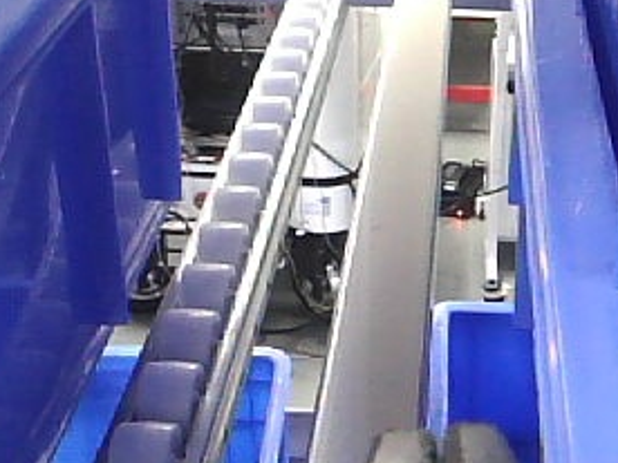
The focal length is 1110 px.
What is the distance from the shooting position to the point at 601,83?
31.0 centimetres

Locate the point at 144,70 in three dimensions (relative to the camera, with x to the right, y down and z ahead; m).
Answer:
(-0.069, -0.068, 0.477)

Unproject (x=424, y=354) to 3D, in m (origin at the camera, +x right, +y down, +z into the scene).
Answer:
(0.047, 0.051, 0.449)

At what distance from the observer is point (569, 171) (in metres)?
0.25

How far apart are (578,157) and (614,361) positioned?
0.08 metres

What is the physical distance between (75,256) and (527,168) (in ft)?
0.57

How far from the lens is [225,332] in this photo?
19.83 inches

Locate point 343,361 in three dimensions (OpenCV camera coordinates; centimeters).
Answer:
(1.4, 5.2, 44.5)

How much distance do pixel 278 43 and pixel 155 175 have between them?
32.1 cm

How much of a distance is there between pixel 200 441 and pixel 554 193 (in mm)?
243

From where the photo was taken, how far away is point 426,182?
55.4 centimetres

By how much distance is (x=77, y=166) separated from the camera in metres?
0.40

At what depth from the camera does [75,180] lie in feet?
1.32

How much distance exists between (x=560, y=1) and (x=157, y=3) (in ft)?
0.62

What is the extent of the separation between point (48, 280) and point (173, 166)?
0.13 metres

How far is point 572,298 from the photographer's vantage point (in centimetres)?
20.6

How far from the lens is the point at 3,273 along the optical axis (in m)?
0.35

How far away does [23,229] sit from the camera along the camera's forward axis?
36.0 centimetres
